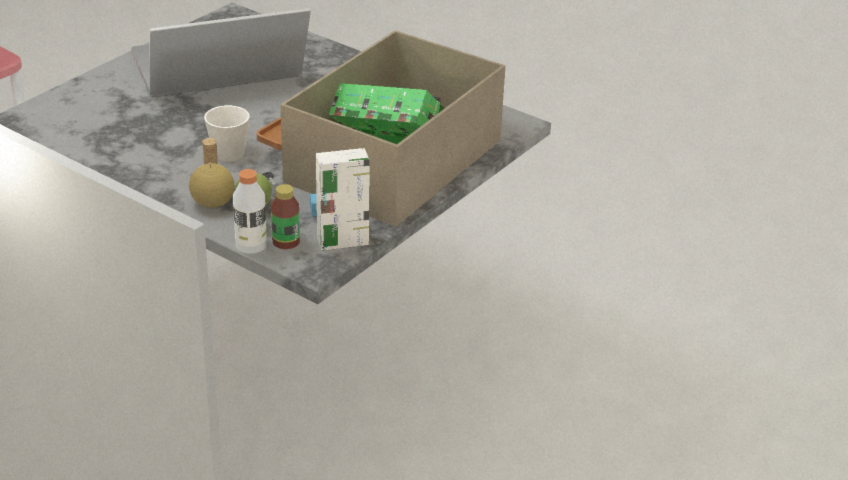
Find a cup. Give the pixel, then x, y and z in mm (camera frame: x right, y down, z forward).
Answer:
[228,131], at (-374, -208, 2679)

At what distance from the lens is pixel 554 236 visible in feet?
12.549

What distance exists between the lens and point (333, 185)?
2.420 metres

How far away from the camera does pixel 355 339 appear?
3432 millimetres

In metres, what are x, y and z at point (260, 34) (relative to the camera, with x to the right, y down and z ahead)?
(-0.335, -0.421, 2.867)

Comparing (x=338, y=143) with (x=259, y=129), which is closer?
(x=338, y=143)

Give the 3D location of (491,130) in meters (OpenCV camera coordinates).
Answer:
(0.134, -0.217, 2.776)

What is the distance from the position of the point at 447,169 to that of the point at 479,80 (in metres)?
0.224

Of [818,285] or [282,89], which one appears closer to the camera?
[282,89]

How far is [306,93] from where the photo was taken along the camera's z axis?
103.53 inches

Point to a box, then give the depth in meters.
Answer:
(383, 109), 2.639 meters

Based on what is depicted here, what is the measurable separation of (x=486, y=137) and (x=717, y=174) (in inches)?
60.56

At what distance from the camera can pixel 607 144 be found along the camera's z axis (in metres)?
4.239

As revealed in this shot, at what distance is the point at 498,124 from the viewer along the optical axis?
110.03 inches

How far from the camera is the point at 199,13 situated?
4892mm

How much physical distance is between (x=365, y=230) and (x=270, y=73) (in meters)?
0.640

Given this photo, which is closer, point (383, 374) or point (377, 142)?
point (377, 142)

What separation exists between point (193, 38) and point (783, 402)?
159.8 cm

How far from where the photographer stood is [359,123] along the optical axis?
8.836 feet
